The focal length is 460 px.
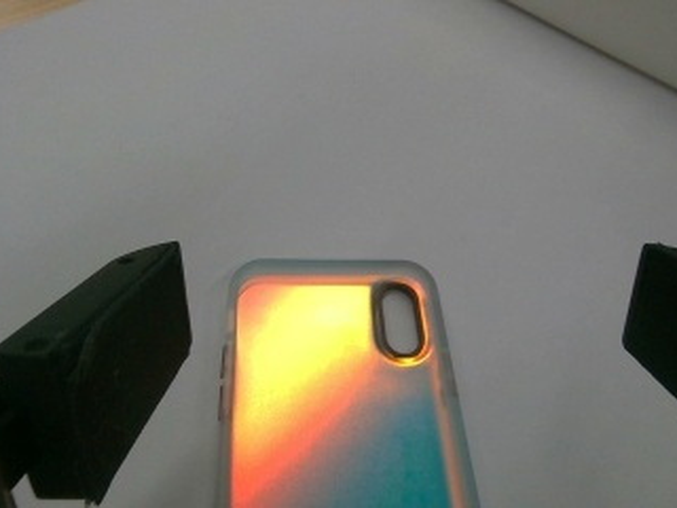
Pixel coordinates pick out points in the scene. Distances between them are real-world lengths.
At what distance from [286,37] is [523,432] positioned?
0.769 feet

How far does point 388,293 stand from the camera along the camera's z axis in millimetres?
177

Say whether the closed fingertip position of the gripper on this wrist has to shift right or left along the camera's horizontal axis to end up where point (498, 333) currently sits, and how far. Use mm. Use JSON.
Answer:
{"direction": "right", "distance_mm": 47}

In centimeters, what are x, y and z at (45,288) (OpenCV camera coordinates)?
(-10.0, 1.2, 16.1)

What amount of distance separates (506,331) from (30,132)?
0.213 m

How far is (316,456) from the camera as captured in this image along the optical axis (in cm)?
14.2

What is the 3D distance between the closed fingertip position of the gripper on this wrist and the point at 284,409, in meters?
0.068

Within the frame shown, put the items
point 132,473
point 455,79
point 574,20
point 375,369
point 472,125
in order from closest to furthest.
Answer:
1. point 132,473
2. point 375,369
3. point 472,125
4. point 455,79
5. point 574,20

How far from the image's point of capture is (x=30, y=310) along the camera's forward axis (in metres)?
0.156

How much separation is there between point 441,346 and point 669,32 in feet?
0.835

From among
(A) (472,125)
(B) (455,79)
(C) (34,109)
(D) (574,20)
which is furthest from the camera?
(D) (574,20)

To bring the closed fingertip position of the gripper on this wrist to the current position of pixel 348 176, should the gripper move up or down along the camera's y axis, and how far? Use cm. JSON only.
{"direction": "up", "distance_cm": 3.7}

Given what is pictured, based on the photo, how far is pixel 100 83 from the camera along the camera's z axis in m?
0.221

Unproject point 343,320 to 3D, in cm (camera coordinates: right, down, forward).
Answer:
(0.2, 2.4, 16.8)

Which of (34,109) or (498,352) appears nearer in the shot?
(498,352)

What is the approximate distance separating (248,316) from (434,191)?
10.3 centimetres

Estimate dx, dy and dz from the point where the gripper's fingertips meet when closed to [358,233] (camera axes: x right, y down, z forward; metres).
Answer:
(-0.006, -0.010, 0.081)

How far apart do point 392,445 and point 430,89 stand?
7.49 inches

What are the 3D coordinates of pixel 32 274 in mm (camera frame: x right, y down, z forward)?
(-106, 7, 163)

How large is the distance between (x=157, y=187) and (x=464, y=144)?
147 millimetres

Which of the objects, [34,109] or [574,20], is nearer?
[34,109]

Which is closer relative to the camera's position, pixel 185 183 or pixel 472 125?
pixel 185 183

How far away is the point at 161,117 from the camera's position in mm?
215

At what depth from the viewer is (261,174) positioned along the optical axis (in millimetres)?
203

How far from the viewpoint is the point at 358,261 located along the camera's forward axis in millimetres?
184

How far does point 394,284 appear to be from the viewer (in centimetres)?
17.9

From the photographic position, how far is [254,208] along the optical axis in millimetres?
192
